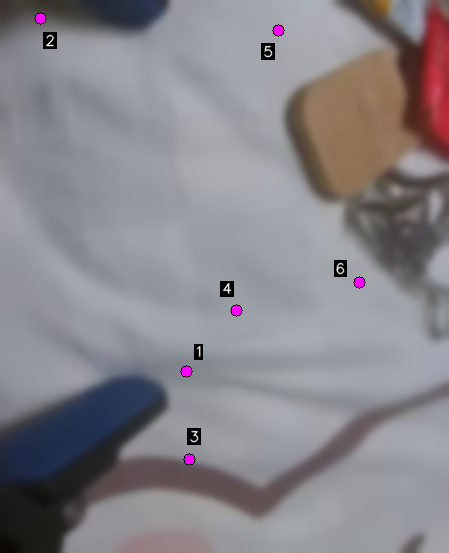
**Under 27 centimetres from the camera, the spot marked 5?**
Yes.

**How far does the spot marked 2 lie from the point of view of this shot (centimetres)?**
8.7 centimetres.

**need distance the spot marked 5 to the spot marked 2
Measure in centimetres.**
7.6 centimetres.

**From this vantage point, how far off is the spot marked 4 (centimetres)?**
12.5 centimetres.

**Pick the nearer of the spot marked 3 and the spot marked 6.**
The spot marked 3.

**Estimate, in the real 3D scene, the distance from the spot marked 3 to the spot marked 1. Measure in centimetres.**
3.0 centimetres.

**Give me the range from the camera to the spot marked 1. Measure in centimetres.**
12.0 centimetres.

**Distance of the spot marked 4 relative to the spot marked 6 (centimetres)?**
5.0 centimetres.

